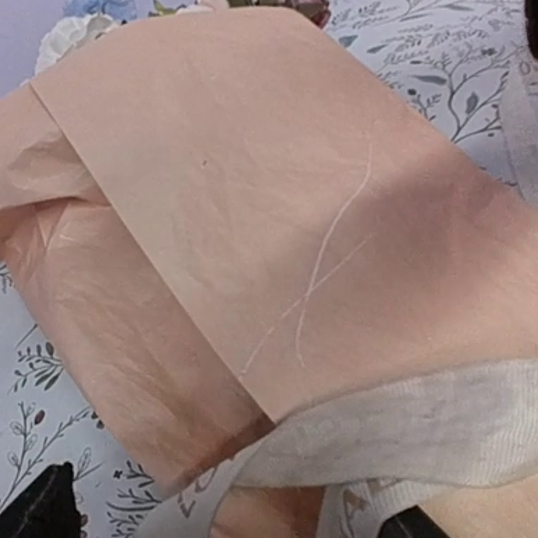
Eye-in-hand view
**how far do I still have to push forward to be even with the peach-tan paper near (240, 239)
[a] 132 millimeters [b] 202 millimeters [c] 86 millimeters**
[c]

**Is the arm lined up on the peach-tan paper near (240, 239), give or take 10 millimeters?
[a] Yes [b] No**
[b]

